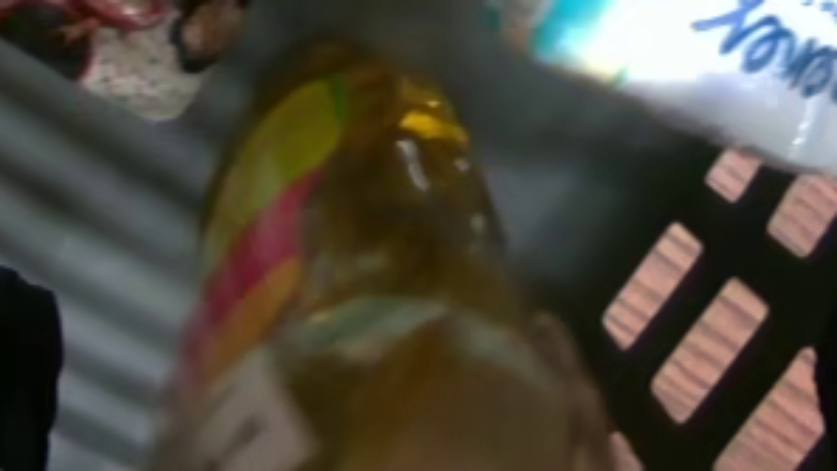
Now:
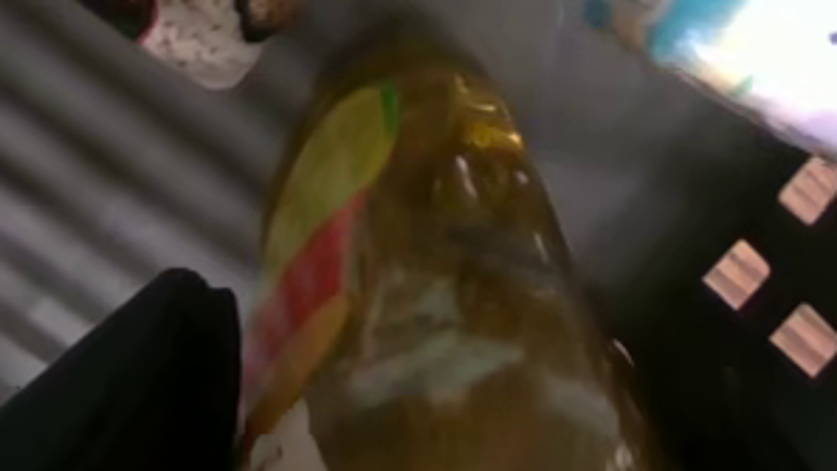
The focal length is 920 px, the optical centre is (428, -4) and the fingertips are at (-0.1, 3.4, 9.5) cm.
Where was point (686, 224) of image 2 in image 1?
[622, 209]
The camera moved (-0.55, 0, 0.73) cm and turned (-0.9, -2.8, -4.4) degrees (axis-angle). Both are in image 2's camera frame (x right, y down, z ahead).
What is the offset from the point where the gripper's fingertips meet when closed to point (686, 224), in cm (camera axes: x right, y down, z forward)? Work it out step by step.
In image 1: (622, 209)
Lens distortion: small
Corrected for the turn = (622, 209) rotated by (0.9, 2.8, 4.4) degrees = (652, 212)
Parallax in x = 652 − 686 = -34 px
Pixels from centre = 652 − 428 = 224 px
Depth = (focal length × move right − pixels from centre × move ahead) / parallax = (920 × (-0.55) − 224 × 0.73) / (-34) = (-506 − 163.52) / (-34) = -669.52 / (-34) = 19.7 cm
Right of the camera = (x − centre x) × depth / focal length = (686 − 428) × 19.7 / 920 = 5.5 cm
Down from the camera = (y − centre y) × depth / focal length = (224 − (-4)) × 19.7 / 920 = 4.9 cm
Offset = (right, down, depth) − fingertips = (5.5, 4.9, 19.7) − (-0.1, 3.4, 9.5) = (5.6, 1.5, 10.2) cm
Between the fingers? no
